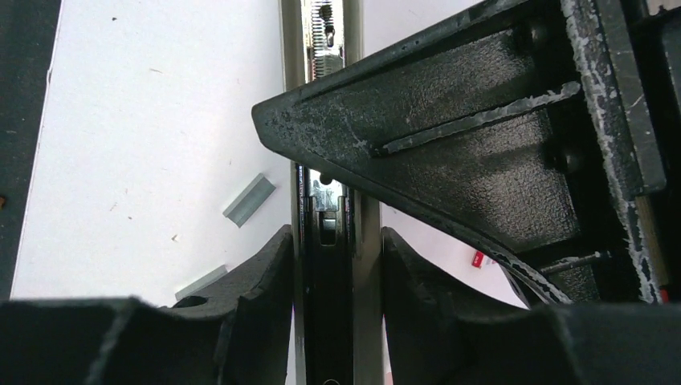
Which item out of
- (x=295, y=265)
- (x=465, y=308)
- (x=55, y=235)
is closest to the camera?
(x=465, y=308)

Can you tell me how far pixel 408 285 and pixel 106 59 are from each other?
17.5 centimetres

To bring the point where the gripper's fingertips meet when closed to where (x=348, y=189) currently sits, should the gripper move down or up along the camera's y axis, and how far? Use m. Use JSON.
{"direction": "up", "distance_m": 0.018}

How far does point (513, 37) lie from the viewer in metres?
0.08

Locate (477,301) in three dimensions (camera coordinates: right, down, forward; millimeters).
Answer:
(28, 23, 72)

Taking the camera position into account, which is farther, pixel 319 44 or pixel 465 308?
pixel 319 44

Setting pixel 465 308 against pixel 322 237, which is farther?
pixel 322 237

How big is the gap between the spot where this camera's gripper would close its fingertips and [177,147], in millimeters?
110

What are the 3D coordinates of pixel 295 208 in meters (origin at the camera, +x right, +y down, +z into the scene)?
(-0.015, 0.005, 0.108)

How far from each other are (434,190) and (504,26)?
0.04 meters

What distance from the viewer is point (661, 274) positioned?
0.269 ft

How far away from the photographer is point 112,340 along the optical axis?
0.03 metres

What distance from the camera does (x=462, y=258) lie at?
0.40 metres

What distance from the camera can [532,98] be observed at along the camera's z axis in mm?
74

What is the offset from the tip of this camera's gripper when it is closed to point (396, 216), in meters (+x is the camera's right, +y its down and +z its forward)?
(0.049, 0.004, 0.162)

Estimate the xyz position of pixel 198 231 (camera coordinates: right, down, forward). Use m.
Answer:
(-0.091, 0.024, 0.215)

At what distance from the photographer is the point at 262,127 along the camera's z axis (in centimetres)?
9.7

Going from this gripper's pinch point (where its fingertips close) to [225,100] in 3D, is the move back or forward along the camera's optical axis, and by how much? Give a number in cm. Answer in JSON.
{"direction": "forward", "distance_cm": 5.1}

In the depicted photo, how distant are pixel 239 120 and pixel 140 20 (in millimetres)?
68

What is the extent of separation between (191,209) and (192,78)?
7.7 centimetres

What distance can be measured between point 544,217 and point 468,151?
2.4 cm

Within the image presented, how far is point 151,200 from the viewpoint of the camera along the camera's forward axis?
0.20 m

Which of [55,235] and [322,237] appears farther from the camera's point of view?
[55,235]

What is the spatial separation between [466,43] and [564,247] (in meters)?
0.06

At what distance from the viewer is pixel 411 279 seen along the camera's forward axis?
88 millimetres

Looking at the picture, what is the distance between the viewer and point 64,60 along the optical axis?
156 millimetres

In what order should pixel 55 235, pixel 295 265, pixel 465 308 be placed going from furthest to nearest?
pixel 55 235 > pixel 295 265 > pixel 465 308
